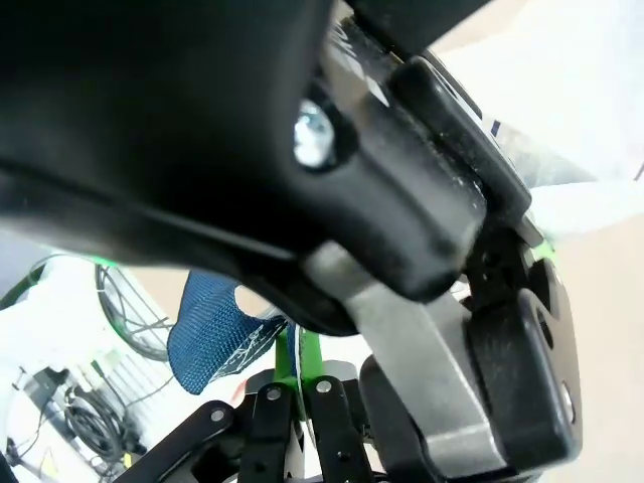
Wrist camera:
(1) what's the real distance the spot at pixel (600, 301) to the spot at pixel (519, 106)
In cm, please. Format: JSON
Solution: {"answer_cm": 21.7}
(2) I'd like the distance from the camera to the spot at pixel (627, 141). In cm, please. Format: JSON
Solution: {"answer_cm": 27.2}
(3) I need to know: is the spot at pixel (636, 299) over 10 cm from the camera? Format: JSON
Solution: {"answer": true}
(4) Please give distance of the spot at pixel (636, 299) from the spot at pixel (550, 74). In cm, please. Format: JSON
Solution: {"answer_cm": 25.6}
(5) Quick one: depth of the spot at pixel (600, 301)? In cm, please. Format: JSON
Solution: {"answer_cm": 30.0}
(6) What depth would a depth sensor at the camera report for the spot at pixel (519, 106)? In cm, please. Format: JSON
Solution: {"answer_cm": 29.8}
(7) What distance is the spot at pixel (550, 74) from the camera at? In cm, please. Format: JSON
Solution: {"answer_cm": 28.5}
